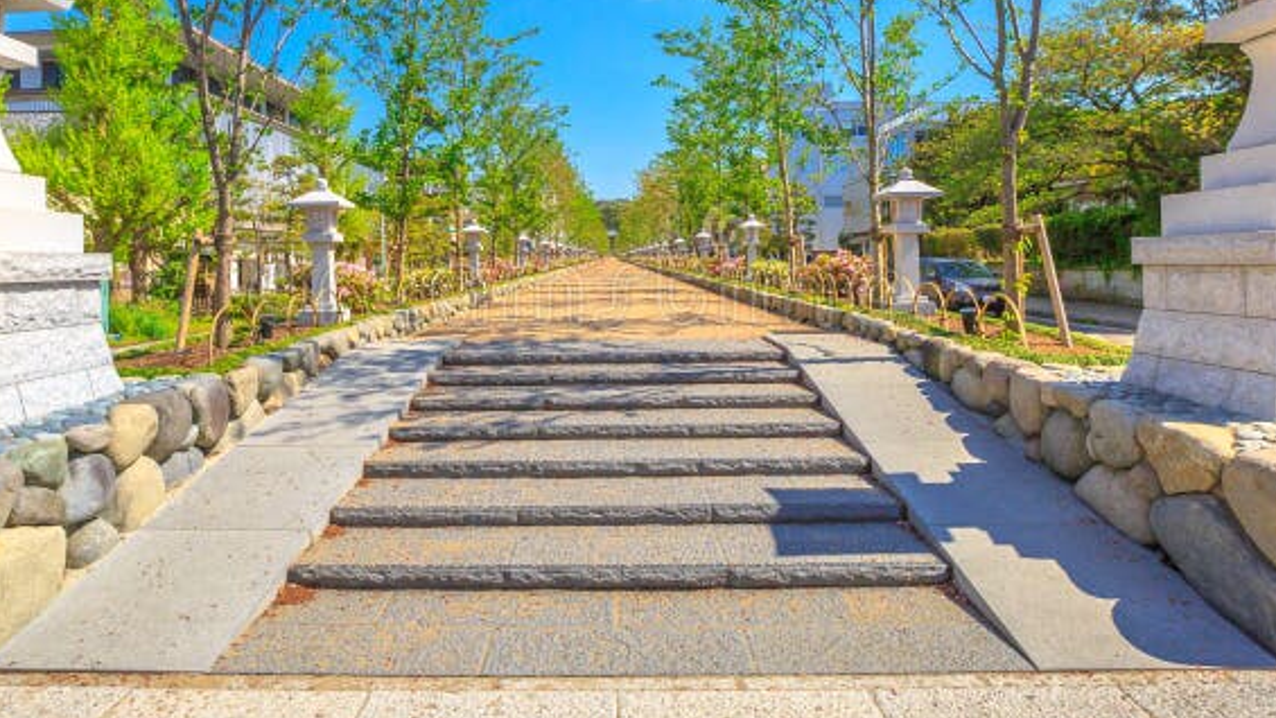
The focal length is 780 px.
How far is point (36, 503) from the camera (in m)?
3.877
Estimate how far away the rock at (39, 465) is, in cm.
388.5
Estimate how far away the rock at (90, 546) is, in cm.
422.3
